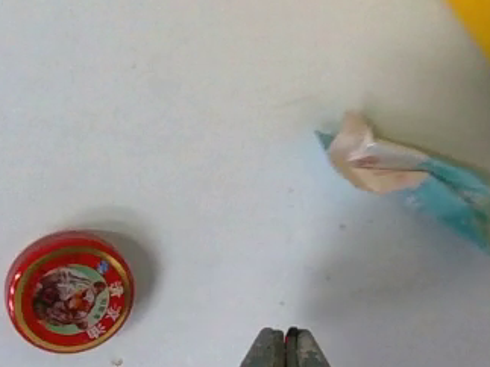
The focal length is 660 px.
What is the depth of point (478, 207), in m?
0.177
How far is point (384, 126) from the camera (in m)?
0.165
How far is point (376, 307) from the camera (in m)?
0.183
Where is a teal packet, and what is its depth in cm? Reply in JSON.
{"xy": [427, 182], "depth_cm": 16.6}
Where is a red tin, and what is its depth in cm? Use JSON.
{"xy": [70, 291], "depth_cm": 13.4}
